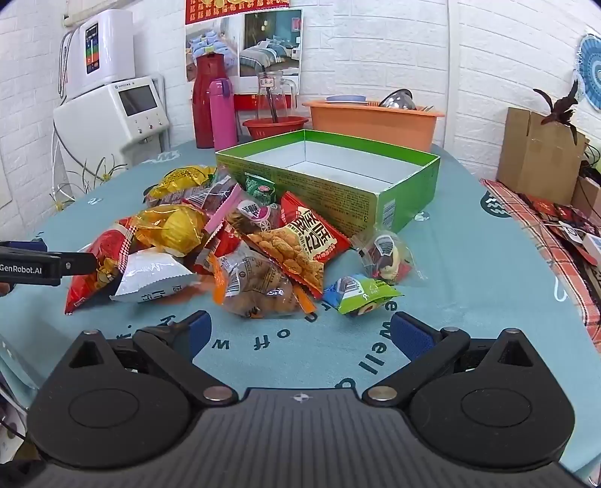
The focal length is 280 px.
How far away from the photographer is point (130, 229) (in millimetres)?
251

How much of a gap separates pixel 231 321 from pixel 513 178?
82.2cm

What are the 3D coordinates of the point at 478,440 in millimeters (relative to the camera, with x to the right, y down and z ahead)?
(34, 38, 36)

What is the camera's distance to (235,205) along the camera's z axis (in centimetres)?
29.3

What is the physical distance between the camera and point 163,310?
217mm

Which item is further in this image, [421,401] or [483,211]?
[483,211]

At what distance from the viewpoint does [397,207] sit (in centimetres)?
28.3

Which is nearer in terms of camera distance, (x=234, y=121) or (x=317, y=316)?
(x=317, y=316)

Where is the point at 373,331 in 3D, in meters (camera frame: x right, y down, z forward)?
(0.053, 0.065, 0.196)

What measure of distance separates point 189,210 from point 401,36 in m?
0.763

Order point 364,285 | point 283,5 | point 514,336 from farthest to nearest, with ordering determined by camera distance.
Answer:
1. point 283,5
2. point 364,285
3. point 514,336

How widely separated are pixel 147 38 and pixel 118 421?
114.0cm

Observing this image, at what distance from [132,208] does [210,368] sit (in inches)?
13.92

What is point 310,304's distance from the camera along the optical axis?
0.213 meters

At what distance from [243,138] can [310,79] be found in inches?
10.49

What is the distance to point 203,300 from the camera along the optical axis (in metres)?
0.228

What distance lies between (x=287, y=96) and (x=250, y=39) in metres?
0.224

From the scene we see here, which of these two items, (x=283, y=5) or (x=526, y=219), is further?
(x=283, y=5)

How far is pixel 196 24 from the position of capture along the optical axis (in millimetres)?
645

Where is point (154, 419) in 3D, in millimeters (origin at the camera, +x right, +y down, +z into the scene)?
(-30, 36, 43)

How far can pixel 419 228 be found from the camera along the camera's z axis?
0.322 m

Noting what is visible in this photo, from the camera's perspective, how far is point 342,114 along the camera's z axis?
535 mm

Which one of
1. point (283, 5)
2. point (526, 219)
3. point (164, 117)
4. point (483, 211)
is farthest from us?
point (164, 117)
